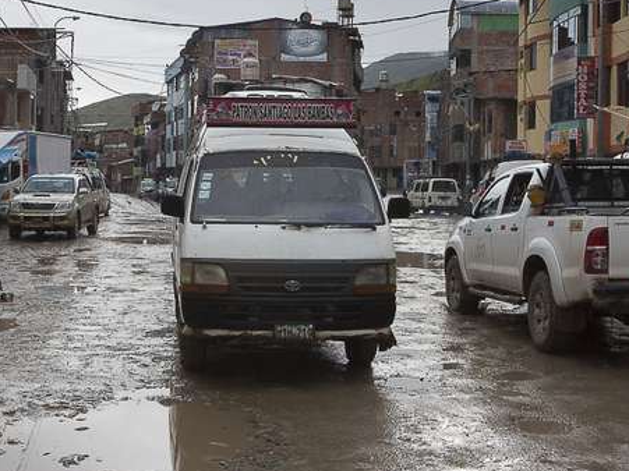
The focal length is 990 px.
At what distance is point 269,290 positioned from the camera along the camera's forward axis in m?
8.22

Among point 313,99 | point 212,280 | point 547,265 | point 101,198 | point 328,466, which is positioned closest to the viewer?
point 328,466

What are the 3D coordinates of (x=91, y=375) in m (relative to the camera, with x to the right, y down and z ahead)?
(-1.97, 1.24, 8.69)

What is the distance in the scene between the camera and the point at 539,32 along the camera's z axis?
48334 millimetres

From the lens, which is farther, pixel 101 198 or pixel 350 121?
pixel 101 198

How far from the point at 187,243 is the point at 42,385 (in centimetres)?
170

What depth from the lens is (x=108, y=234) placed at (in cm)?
2908

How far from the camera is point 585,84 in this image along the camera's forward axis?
3625 centimetres

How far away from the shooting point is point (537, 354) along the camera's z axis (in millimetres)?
10319

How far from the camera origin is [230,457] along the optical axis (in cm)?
627

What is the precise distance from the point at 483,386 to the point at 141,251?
15.2m

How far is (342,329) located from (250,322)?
79cm

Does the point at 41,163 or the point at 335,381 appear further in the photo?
the point at 41,163

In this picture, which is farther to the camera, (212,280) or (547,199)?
(547,199)

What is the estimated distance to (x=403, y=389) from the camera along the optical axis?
849cm

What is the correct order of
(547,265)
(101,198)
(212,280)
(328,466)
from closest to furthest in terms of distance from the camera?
1. (328,466)
2. (212,280)
3. (547,265)
4. (101,198)

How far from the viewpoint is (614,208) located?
10563 millimetres

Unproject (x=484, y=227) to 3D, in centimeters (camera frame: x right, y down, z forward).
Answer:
(205, -10, 1210)

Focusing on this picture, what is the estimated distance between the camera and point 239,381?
338 inches

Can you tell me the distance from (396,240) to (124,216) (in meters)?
16.3

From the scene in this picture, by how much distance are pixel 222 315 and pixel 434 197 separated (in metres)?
44.4

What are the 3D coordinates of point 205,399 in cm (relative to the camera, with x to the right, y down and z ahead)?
(-87, 130, 788)

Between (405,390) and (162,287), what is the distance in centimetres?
784
